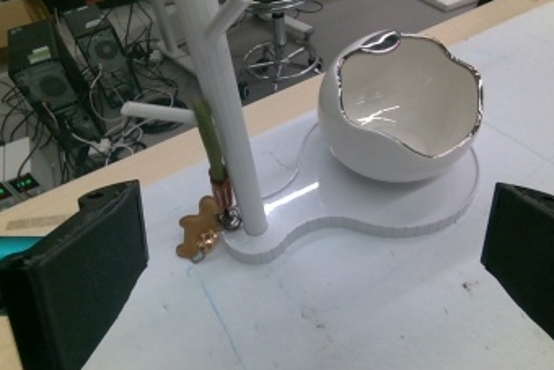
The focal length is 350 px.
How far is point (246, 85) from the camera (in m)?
1.557
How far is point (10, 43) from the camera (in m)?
1.322
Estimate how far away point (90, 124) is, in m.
1.422
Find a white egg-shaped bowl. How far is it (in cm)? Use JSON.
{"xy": [400, 110], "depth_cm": 34.0}
